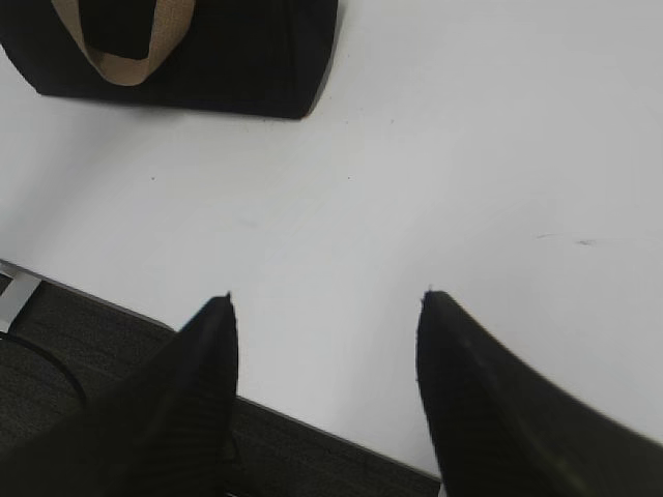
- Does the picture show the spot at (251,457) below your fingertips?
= yes
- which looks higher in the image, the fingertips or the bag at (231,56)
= the bag at (231,56)
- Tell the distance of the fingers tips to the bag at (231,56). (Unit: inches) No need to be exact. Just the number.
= 12
